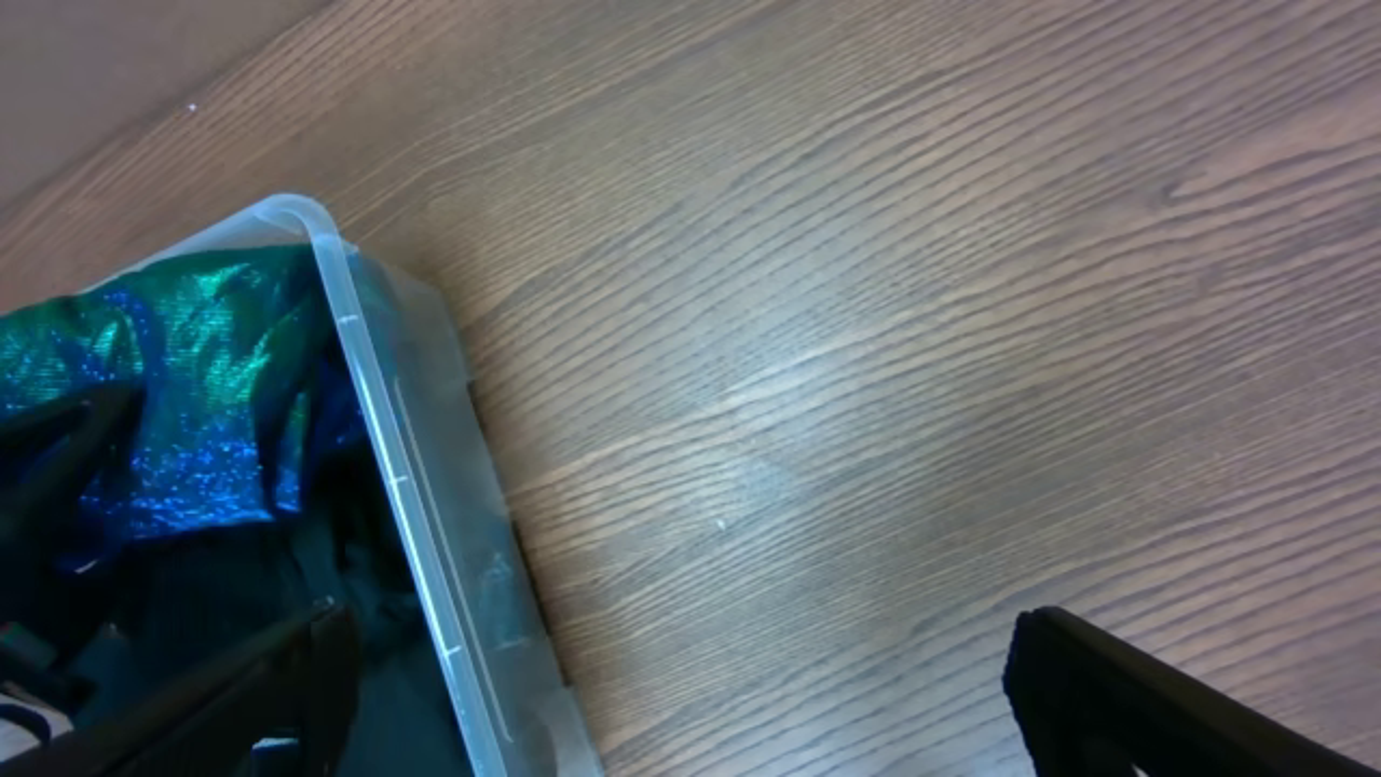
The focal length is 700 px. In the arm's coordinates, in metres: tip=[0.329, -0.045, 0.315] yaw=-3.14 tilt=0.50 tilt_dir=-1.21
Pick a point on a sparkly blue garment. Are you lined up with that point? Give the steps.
Sparkly blue garment: pixel (203, 326)
Going straight down, the gripper lands at: (791, 464)
Error right in the image ≈ -0.274 m
Error up in the image ≈ 0.069 m
Image right, in the arm's axes = (cos(yaw), sin(yaw)) = (cos(-3.14), sin(-3.14)) = (-1.000, -0.002)
Image up, in the arm's axes = (-sin(yaw), cos(yaw)) = (0.002, -1.000)
Move = error right × image right + error up × image up = -0.274 × (-1.000, -0.002) + 0.069 × (0.002, -1.000) = (0.274, -0.068) m
Target = tip + move = (0.329, -0.045) + (0.274, -0.068) = (0.603, -0.113) m
Length of the move = √(0.274² + (-0.068)²) = 0.282 m
Lined up (within 0.02 m)? 0.282 ≥ 0.02, so no
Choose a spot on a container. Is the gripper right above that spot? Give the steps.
Container: pixel (521, 719)
Going straight down, the gripper lands at: (791, 464)
Error right in the image ≈ -0.132 m
Error up in the image ≈ -0.127 m
Image right, in the arm's axes = (cos(yaw), sin(yaw)) = (cos(-3.14), sin(-3.14)) = (-1.000, -0.002)
Image up, in the arm's axes = (-sin(yaw), cos(yaw)) = (0.002, -1.000)
Move = error right × image right + error up × image up = -0.132 × (-1.000, -0.002) + (-0.127) × (0.002, -1.000) = (0.132, 0.127) m
Target = tip + move = (0.329, -0.045) + (0.132, 0.127) = (0.461, 0.082) m
Length of the move = √(0.132² + 0.127²) = 0.183 m
Lined up (within 0.02 m)? 0.183 ≥ 0.02, so no
